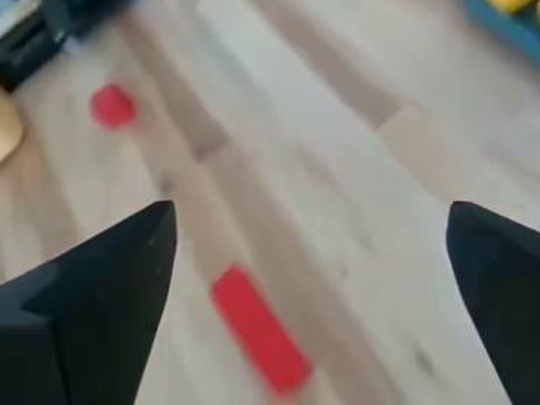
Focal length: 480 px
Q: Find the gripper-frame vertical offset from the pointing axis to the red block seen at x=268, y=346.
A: 7.3 inches down
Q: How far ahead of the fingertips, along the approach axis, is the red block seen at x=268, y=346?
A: 6.1 inches
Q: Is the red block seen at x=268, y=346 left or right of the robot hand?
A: left
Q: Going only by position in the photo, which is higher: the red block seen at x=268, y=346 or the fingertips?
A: the fingertips
